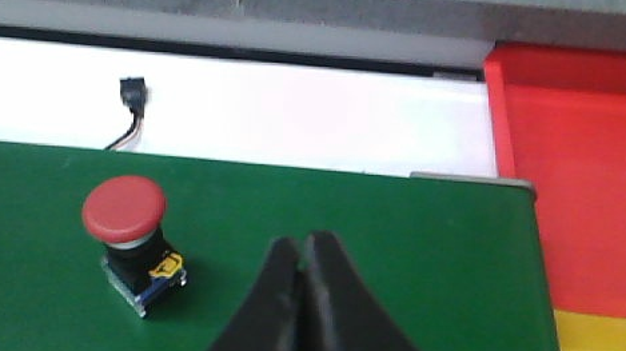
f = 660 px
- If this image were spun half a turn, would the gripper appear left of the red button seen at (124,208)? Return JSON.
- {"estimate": "yes"}
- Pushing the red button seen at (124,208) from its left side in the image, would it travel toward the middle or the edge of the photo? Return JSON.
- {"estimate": "the middle"}
